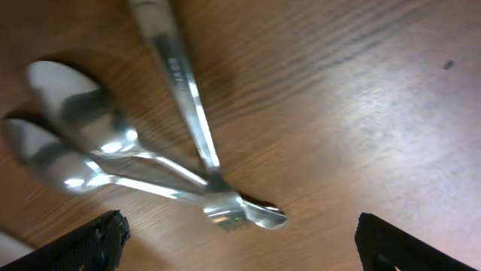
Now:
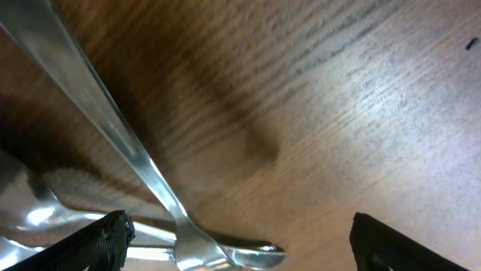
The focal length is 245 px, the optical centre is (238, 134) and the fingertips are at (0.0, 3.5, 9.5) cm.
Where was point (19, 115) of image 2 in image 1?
[117, 72]
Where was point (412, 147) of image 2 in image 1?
[398, 140]
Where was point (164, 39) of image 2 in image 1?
[232, 30]
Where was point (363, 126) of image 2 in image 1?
[361, 116]
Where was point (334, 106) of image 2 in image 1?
[342, 98]
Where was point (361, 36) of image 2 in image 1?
[368, 48]
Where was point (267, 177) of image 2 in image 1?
[283, 147]
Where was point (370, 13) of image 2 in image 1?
[377, 32]
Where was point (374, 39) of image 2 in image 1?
[377, 51]
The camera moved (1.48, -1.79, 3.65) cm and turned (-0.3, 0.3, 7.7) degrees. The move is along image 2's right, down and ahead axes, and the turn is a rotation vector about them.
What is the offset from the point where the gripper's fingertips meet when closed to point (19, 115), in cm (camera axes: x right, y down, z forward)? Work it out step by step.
Match in image 1: (117, 72)
Lens distortion: small
Without the rotation = (117, 72) rotated by (0.3, -0.3, -7.7) degrees = (108, 87)
Disparity in x = 108 - 19 = 89 px
Pixels from centre = 108 - 238 = -130 px
Depth = (focal length × move right - pixels from centre × move ahead) / disparity = (245 × 1.48 - (-130) × 3.65) / 89 = (362.6 - (-474.5)) / 89 = 837.1 / 89 = 9.4 cm
Right of the camera = (x - centre x) × depth / focal length = (19 - 238) × 9.4 / 245 = -8.4 cm
Down from the camera = (y - centre y) × depth / focal length = (115 - 134) × 9.4 / 245 = -0.7 cm
From the fingertips = (right, down, depth) - fingertips = (-8.4, -0.7, 9.4) - (0.0, 3.5, 9.5) = (-8.4, -4.2, -0.1) cm
Between the fingers? no
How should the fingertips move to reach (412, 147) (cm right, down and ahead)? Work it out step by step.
Match in image 1: (398, 140)
Lens distortion: small
Without the rotation = (398, 140) rotated by (0.3, -0.3, -7.7) degrees = (395, 117)
Disparity in y = 117 - 147 = -30 px
Pixels from centre = 117 - 134 = -17 px
Depth = (focal length × move down - pixels from centre × move ahead) / disparity = (245 × (-1.79) - (-17) × 3.65) / (-30) = (-438.55 - (-62.05)) / (-30) = -376.5 / (-30) = 12.6 cm
Right of the camera ≈ 9.1 cm
Down from the camera ≈ 0.7 cm
From the fingertips = (right, down, depth) - fingertips = (9.1, 0.7, 12.6) - (0.0, 3.5, 9.5) = (9.1, -2.8, 3.1) cm
Between the fingers? no
